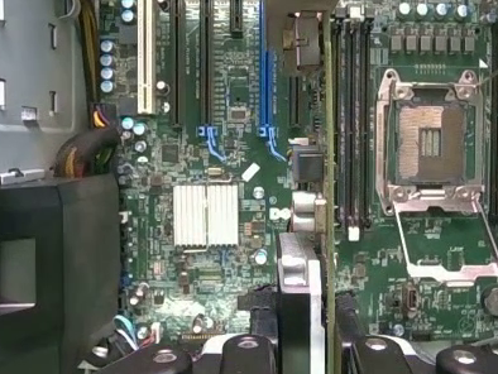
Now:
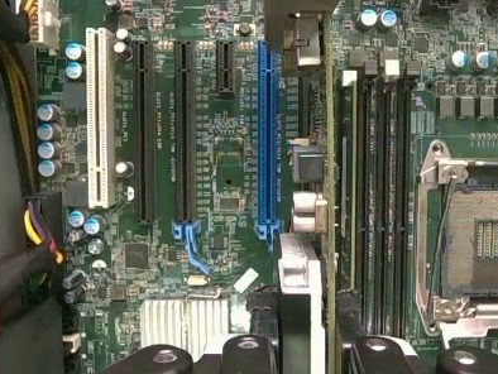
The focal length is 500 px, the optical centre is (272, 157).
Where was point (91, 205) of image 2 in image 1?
[139, 111]
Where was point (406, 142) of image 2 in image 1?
[367, 71]
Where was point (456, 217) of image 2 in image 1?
[405, 126]
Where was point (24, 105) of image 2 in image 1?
[92, 39]
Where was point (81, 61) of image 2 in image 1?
[133, 9]
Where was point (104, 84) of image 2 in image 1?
[150, 24]
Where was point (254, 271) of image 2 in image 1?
[256, 165]
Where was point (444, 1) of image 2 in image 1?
out of view
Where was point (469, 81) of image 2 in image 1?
[413, 26]
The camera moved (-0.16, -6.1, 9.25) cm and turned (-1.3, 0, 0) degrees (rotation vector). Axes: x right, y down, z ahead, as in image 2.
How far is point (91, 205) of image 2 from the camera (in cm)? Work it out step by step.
Same point in image 1: (139, 111)
Lens distortion: small
With the camera's turn undone = (139, 111) rotated by (1.3, 0, 0) degrees = (139, 100)
Disparity in y = 100 - 205 = -105 px
Pixels from centre = 100 - 157 = -57 px
Depth = (focal length · move down - pixels from centre · move ahead) / disparity = (500 · (-6.1) - (-57) · 9.25) / (-105) = (-3050 - (-527.25)) / (-105) = -2522.75 / (-105) = 24.0 cm
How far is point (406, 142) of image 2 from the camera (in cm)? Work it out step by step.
Same point in image 1: (367, 71)
Lens distortion: small
With the camera's turn undone = (367, 71) rotated by (1.3, 0, 0) degrees = (367, 59)
Disparity in y = 59 - 142 = -83 px
Pixels from centre = 59 - 157 = -98 px
Depth = (focal length · move down - pixels from centre · move ahead) / disparity = (500 · (-6.1) - (-98) · 9.25) / (-83) = (-3050 - (-906.5)) / (-83) = -2143.5 / (-83) = 25.8 cm
